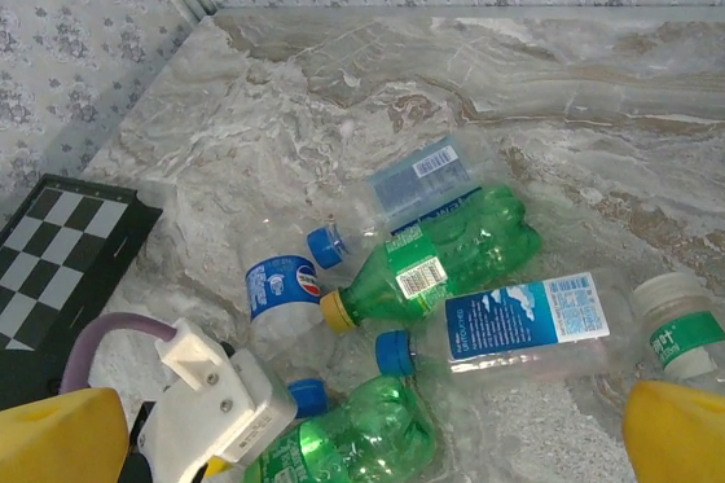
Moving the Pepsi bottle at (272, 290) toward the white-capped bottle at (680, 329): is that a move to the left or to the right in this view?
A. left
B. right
B
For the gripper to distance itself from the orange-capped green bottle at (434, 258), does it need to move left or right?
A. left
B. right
A
